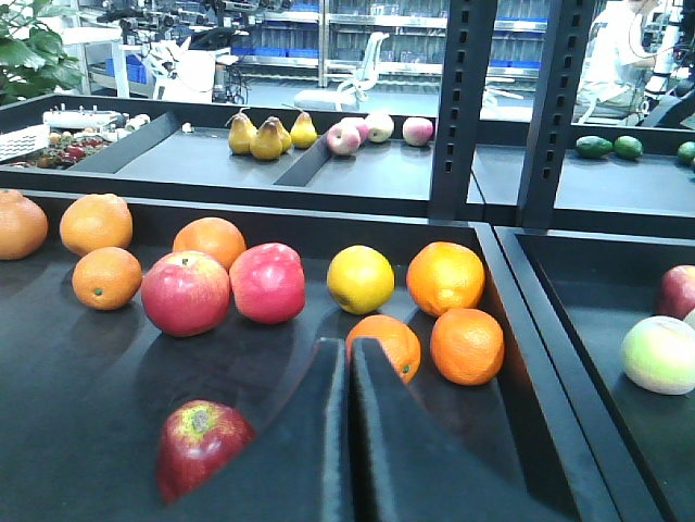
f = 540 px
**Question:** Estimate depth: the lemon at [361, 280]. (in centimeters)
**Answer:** Approximately 63.3 centimeters.

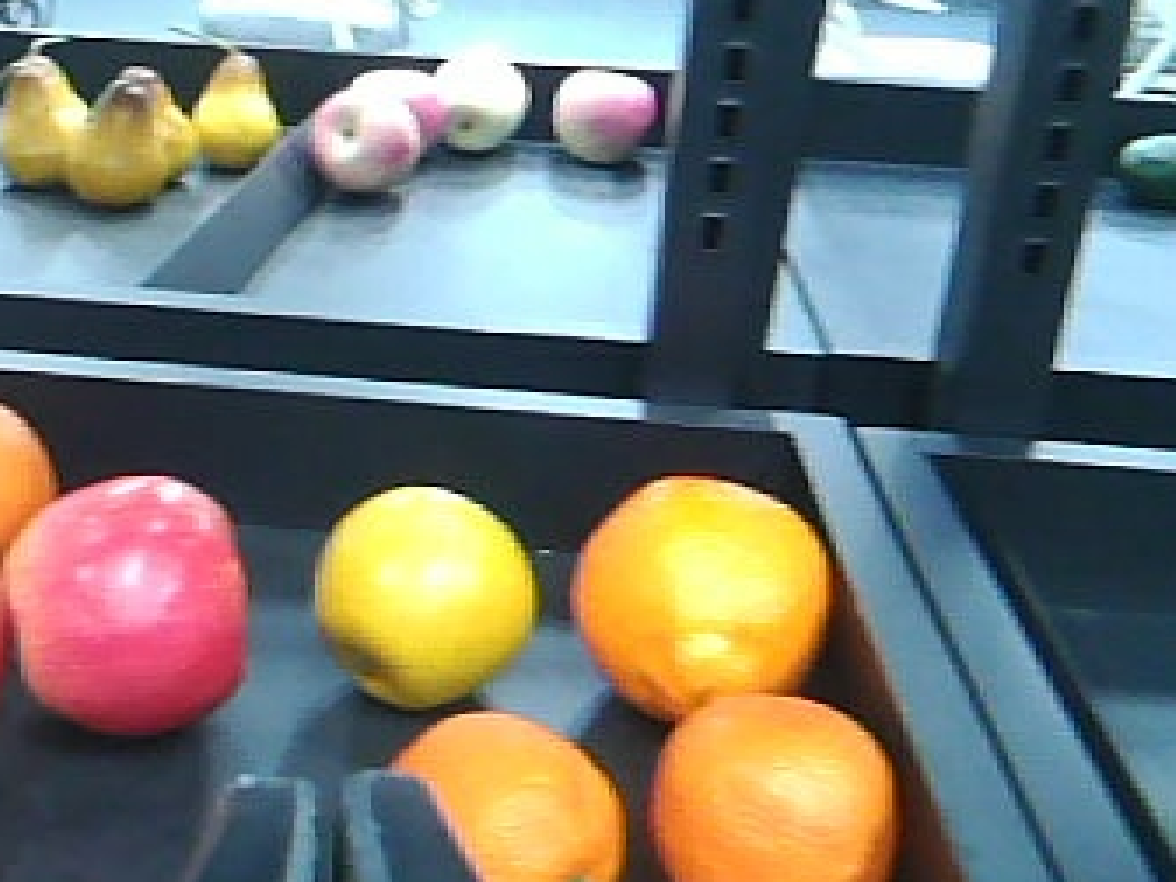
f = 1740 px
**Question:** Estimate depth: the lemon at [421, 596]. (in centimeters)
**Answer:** Approximately 63.2 centimeters.

